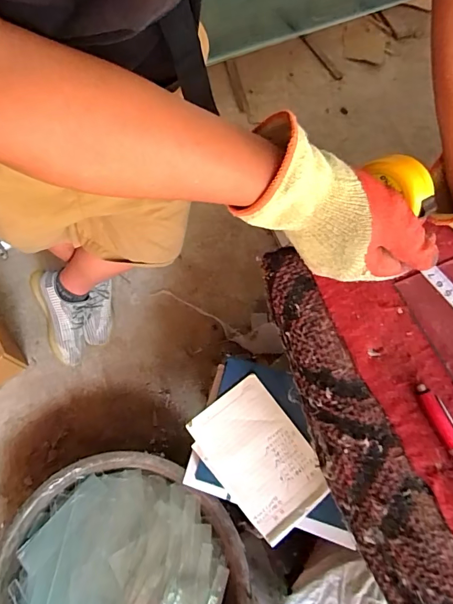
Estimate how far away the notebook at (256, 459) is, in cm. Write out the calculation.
Edge pixels: (214, 401), (304, 517)
Actual span ≈ 28.9 cm
Span in pixels = sqrt((304 - 214)^2 + (517 - 401)^2) = 147 px
Focal length ≈ 410 px
Distance = focal length * actual span / span in pixels = 410 * 28.9 / 147 = 80.6 cm
